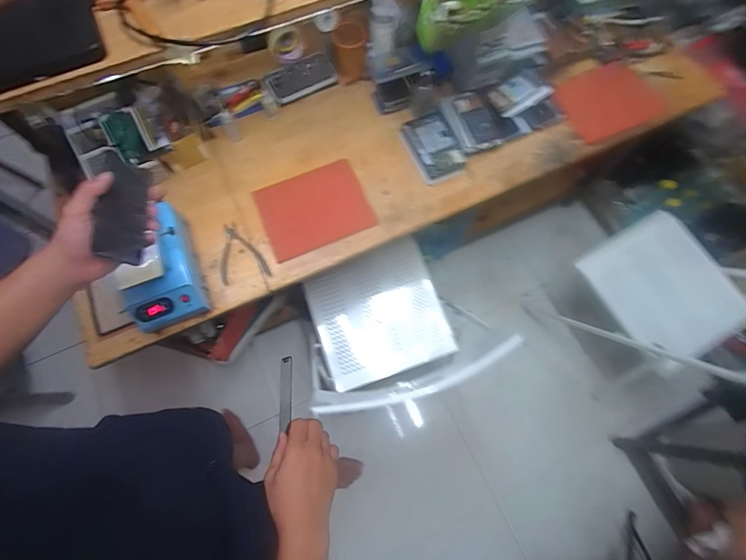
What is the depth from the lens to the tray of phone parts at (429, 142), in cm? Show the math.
Opposite edges: (416, 117), (450, 176)
True size across the view ≈ 17.2 cm
Apparent size = sqrt((450 - 416)^2 + (176 - 117)^2) = 68 px
Focal length ≈ 370 px
Depth = focal length * true size / apparent size = 370 * 17.2 / 68 = 93.6 cm
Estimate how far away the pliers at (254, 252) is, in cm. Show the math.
Opposite edges: (228, 224), (228, 285)
True size across the view ≈ 14.4 cm
Apparent size = 285 - 224 = 61 px
Depth = focal length * true size / apparent size = 370 * 14.4 / 61 = 87.3 cm
